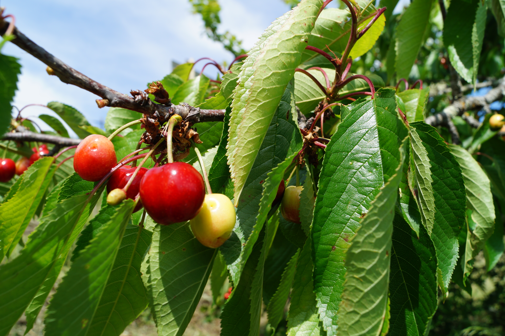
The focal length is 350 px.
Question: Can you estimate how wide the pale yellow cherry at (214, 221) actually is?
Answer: about 14mm

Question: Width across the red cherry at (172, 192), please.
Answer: about 22mm

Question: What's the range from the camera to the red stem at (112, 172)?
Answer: about 144mm

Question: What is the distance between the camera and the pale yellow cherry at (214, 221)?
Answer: about 125mm

